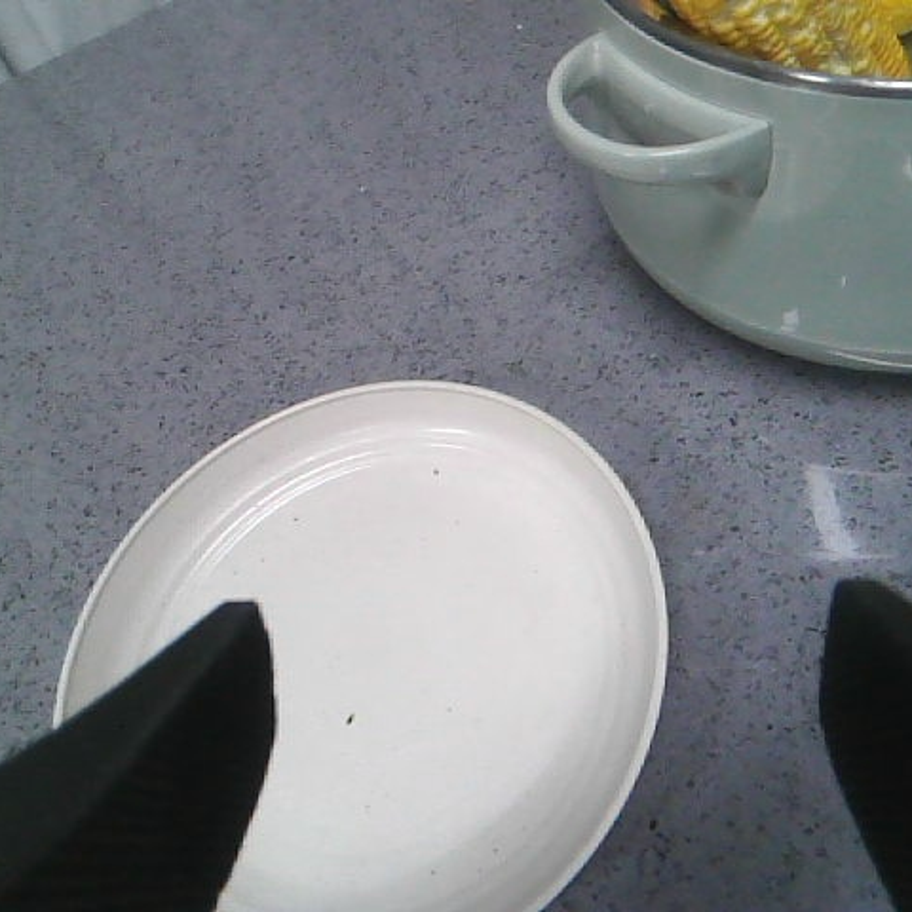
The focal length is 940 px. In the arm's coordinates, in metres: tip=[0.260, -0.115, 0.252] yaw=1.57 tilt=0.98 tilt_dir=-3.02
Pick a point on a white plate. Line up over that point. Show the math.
White plate: pixel (399, 572)
Where the gripper would land: (647, 873)
Offset right in the picture ≈ -0.079 m
Offset up in the picture ≈ 0.096 m
Picture right, in the arm's axes = (cos(yaw), sin(yaw)) = (cos(1.57), sin(1.57)) = (0.001, 1.000)
Picture up, in the arm's axes = (-sin(yaw), cos(yaw)) = (-1.000, 0.001)
Move = offset right × picture right + offset up × picture up = -0.079 × (0.001, 1.000) + 0.096 × (-1.000, 0.001) = (-0.096, -0.079) m
New position = tip + move = (0.260, -0.115) + (-0.096, -0.079) = (0.164, -0.194) m
Distance to move = √((-0.096)² + (-0.079)²) = 0.124 m
Lined up already (within 0.02 m)? 0.124 ≥ 0.02, so no
